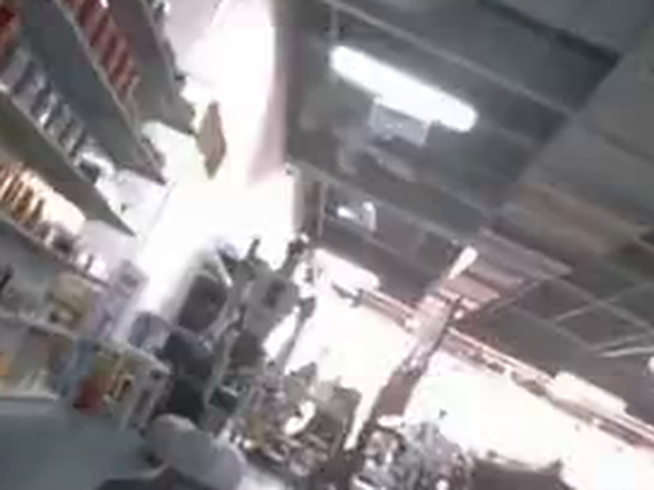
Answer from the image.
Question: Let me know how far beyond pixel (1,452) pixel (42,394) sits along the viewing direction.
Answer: Pixel (42,394) is farther by 1.58 meters.

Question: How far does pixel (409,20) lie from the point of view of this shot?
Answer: Maybe 6.20 meters.

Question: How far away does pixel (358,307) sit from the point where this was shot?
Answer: Roughly 8.27 meters from the viewpoint.

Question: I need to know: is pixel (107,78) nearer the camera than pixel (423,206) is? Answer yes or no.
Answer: Yes

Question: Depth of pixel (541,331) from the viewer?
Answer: Maybe 8.46 meters.

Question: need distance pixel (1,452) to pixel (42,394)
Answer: It's about 1.63 meters.

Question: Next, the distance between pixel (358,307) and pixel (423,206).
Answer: It's about 1.25 meters.

